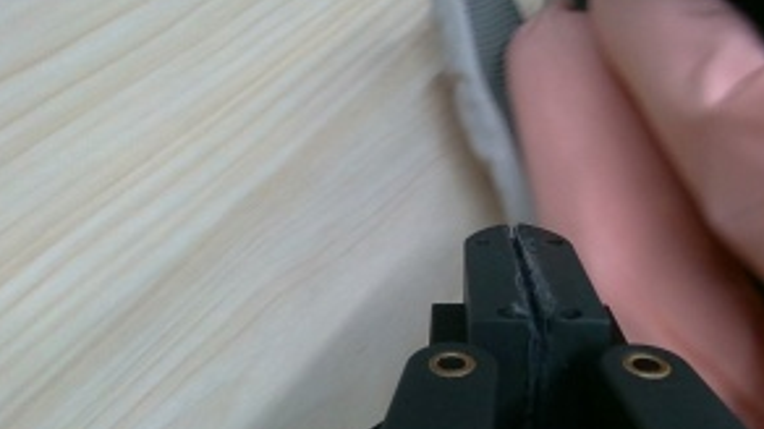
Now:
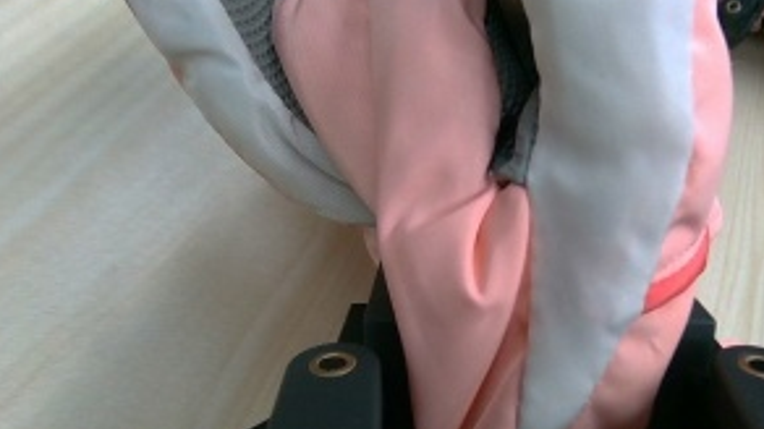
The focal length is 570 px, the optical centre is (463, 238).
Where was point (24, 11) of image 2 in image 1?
[276, 11]
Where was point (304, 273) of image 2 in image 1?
hidden
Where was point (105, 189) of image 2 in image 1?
[329, 158]
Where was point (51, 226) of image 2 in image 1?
[281, 188]
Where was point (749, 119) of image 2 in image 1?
out of view
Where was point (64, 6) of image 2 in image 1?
[306, 5]
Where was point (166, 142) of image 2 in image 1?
[384, 118]
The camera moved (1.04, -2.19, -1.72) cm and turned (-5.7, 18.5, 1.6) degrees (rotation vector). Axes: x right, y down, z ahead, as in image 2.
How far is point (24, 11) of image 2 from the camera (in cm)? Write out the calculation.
Same point in image 1: (276, 11)
Lens distortion: small
Without the rotation = (276, 11) rotated by (5.7, -18.5, -1.6) degrees = (11, -101)
Parallax in y = -101 − 11 = -112 px
Pixels from centre = -101 − 238 = -339 px
Depth = (focal length × move down − pixels from centre × move ahead) / parallax = (570 × (-2.19) − (-339) × (-1.72)) / (-112) = (-1248.3 − 583.08) / (-112) = -1831.38 / (-112) = 16.4 cm
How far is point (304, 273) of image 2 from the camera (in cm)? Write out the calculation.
Same point in image 1: hidden, so can't triangulate
Estimated depth ≈ 16.5 cm
